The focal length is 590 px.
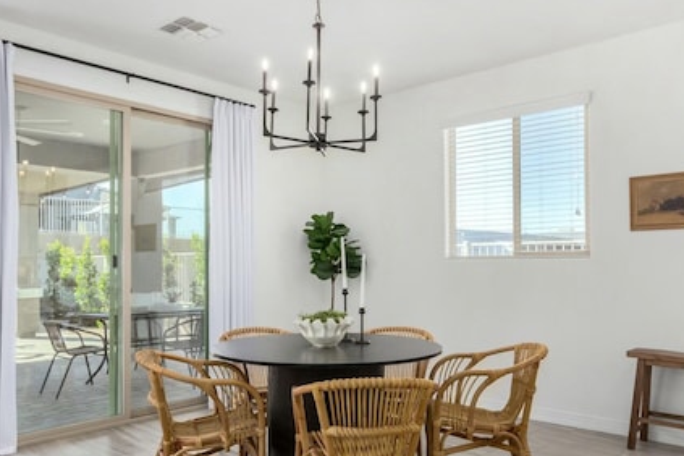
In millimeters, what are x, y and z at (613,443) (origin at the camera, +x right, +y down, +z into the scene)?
(1809, 1444, 3931)

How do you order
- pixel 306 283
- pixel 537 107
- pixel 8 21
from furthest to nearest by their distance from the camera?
pixel 306 283
pixel 537 107
pixel 8 21

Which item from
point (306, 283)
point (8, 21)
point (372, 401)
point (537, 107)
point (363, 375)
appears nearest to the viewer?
point (372, 401)

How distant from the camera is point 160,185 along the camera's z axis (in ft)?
15.6

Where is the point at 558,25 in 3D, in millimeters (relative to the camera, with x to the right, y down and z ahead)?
(1434, -1342, 4045)

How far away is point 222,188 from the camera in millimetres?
4994

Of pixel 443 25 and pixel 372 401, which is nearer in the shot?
pixel 372 401

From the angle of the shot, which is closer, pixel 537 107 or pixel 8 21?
pixel 8 21

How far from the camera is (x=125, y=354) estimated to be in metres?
4.37

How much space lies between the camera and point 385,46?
436cm

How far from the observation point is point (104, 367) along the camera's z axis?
4.31m

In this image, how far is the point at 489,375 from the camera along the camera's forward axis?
272 cm

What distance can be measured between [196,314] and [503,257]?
260 centimetres

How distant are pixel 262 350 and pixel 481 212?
8.93 ft

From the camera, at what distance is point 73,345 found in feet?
13.6

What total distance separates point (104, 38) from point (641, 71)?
3728 mm

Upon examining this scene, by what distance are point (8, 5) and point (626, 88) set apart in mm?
4091

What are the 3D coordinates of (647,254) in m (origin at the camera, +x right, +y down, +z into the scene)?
(2.09, 0.19, 4.11)

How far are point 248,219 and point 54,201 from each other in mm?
1636

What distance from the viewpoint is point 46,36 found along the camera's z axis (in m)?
4.03

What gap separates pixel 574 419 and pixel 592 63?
2600 mm

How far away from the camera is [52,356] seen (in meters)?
4.07
